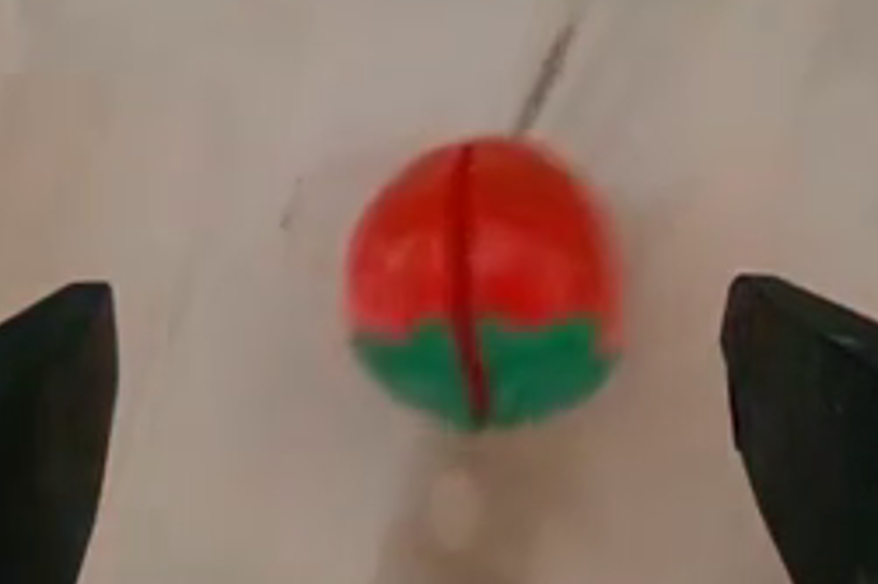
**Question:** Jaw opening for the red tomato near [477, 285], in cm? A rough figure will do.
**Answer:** 4 cm

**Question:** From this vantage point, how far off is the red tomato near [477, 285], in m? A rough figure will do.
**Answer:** 0.15 m

